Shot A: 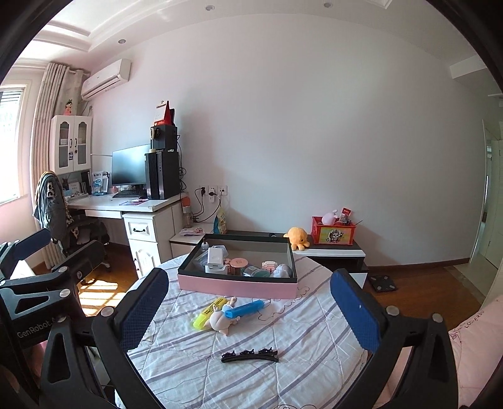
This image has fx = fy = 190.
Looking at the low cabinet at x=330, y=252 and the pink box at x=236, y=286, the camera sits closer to the pink box.
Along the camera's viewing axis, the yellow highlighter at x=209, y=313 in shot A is 0.35 m out.
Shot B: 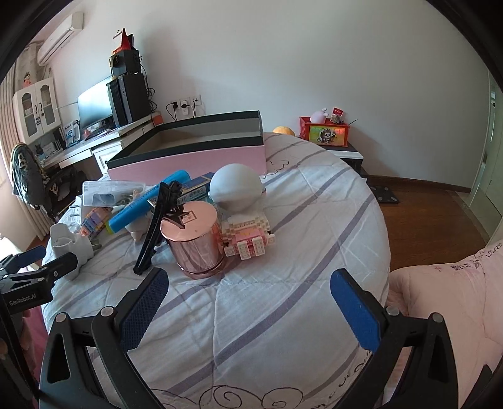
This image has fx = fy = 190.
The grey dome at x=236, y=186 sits 0.16 m from the camera.
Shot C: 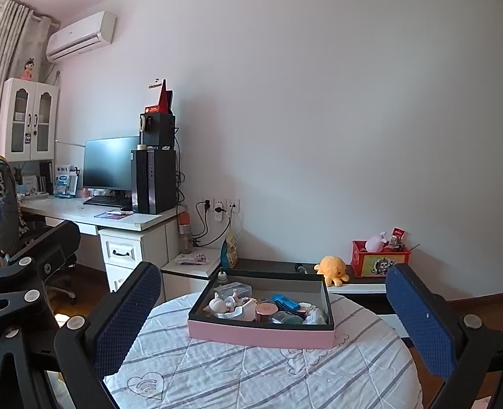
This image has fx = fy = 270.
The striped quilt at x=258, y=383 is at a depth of 0.37 m.
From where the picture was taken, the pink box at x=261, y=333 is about 0.47 m away.
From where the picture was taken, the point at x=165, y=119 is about 1.51 m away.
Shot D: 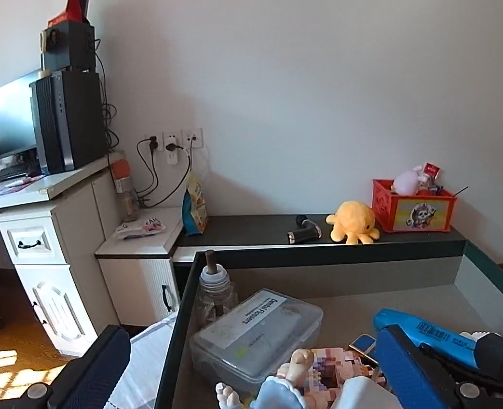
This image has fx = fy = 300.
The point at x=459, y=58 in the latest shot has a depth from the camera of 1.03 m.
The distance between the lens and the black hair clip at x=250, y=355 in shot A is 0.26 m.
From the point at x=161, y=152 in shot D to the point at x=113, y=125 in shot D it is 0.26 m.
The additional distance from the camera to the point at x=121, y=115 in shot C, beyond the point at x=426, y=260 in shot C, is 0.28 m.
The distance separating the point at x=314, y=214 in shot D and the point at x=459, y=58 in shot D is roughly 1.07 m.
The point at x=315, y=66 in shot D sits 1.10 m from the camera.
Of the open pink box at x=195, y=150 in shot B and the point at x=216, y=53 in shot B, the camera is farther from the point at x=216, y=53 in shot B.
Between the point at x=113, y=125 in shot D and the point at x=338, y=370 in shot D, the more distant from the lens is the point at x=113, y=125 in shot D.
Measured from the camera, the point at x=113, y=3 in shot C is 1.71 m away.
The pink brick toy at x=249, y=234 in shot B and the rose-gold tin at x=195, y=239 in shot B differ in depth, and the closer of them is the rose-gold tin.
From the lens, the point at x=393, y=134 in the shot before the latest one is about 1.47 m away.
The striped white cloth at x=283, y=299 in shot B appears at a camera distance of 0.13 m.
